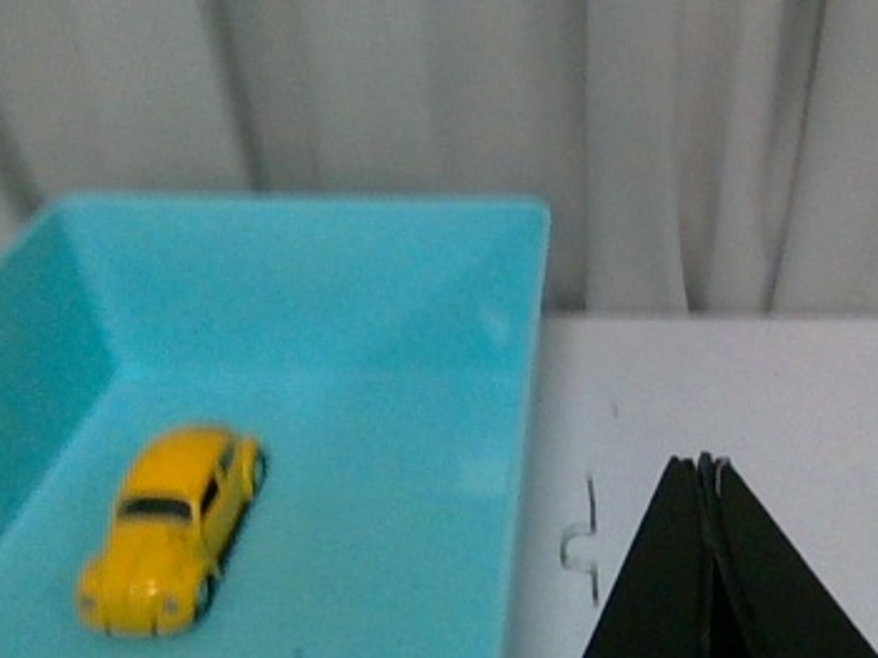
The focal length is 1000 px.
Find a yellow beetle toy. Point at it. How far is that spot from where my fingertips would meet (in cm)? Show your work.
Where the fingertips would meet: pixel (676, 465), depth ≈ 10.2 cm
Yellow beetle toy: pixel (168, 526), depth ≈ 39.3 cm
Ahead = object depth − fingertip depth = 39.3 − 10.2 = 29.1 cm
Right of the fingertips ≈ -17.5 cm
Down from the fingertips ≈ 8.6 cm
Total distance = √(ahead² + right² + down²) = √(29.1² + (-17.5)² + 8.6²) = 35.0 cm
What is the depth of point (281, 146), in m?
0.523
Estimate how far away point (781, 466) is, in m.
0.478
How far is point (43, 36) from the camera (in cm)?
48.8
